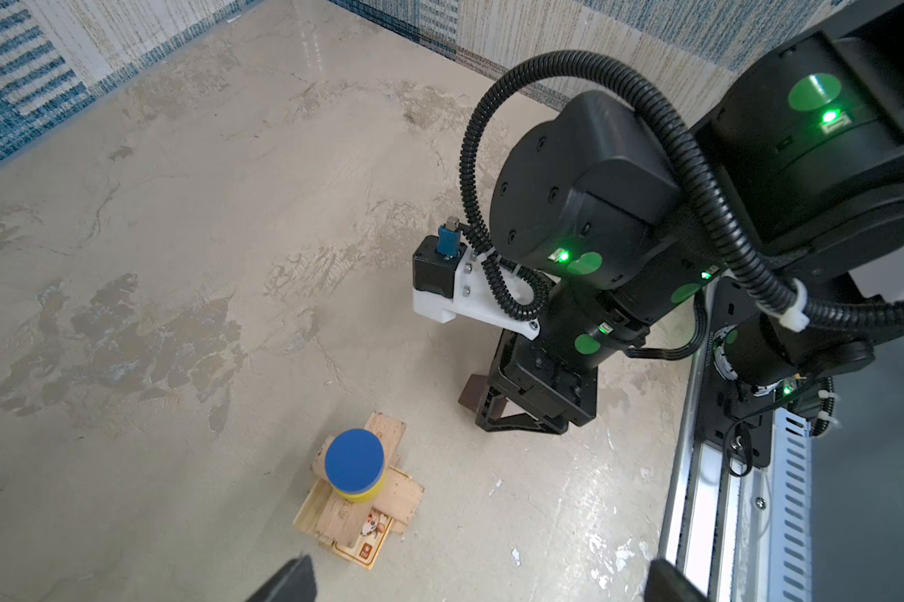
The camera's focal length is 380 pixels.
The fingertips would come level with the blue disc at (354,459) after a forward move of 9.1 cm.
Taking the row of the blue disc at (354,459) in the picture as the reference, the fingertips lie below it.
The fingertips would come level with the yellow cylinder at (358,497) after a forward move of 8.8 cm.
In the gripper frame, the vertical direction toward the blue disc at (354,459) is down.
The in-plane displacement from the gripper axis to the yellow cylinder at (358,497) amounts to 6.5 cm left and 8.6 cm down.
